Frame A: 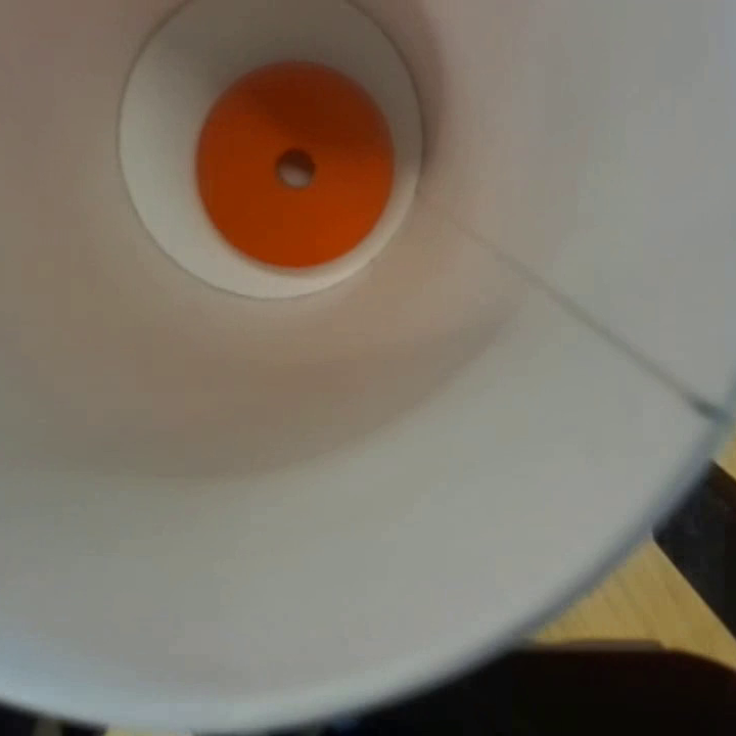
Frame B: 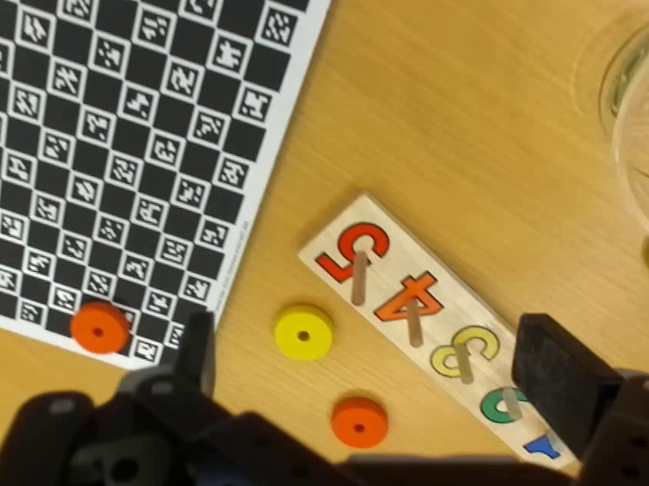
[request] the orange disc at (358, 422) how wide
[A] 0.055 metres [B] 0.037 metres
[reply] B
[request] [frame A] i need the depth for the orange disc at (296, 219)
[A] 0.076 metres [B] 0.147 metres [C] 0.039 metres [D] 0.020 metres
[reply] B
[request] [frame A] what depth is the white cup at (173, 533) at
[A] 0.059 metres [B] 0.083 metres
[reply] B
